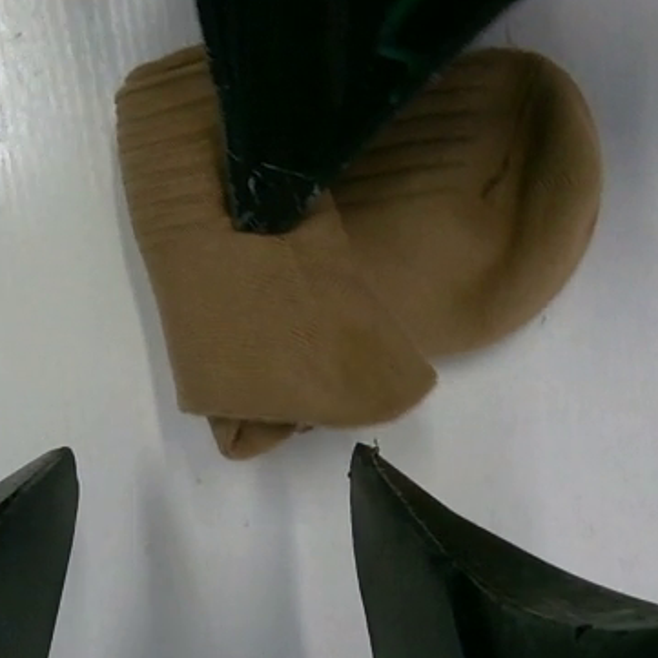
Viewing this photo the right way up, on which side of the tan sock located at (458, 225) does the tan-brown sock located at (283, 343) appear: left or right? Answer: left
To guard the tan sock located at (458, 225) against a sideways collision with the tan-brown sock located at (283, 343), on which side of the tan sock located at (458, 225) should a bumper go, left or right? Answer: left
